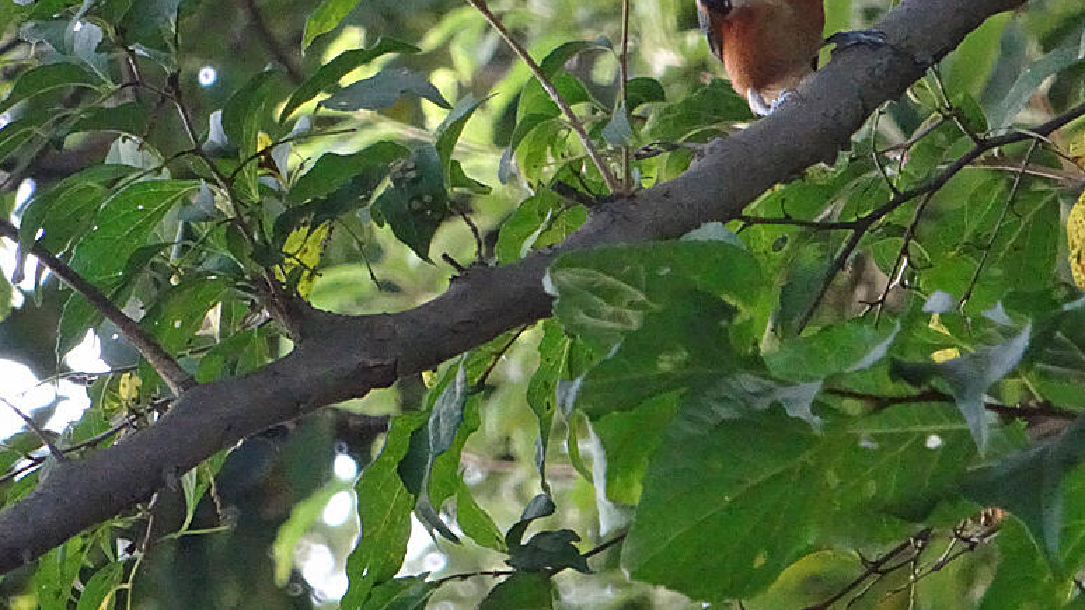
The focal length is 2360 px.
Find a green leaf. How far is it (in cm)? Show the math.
Location: (645, 282)
Endpoints: (555, 299), (754, 262)
Apparent size = √((754 − 555)² + (299 − 262)²) = 202 px
Physical size ≈ 6.0 cm
Depth = focal length × physical size ÷ apparent size = 2360 × 6.0 ÷ 202 = 70.1 cm
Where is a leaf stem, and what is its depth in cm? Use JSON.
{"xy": [623, 24], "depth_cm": 88.3}
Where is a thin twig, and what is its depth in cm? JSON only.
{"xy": [945, 178], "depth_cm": 92.9}
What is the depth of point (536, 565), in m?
0.836
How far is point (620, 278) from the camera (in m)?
0.696
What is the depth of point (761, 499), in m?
0.691
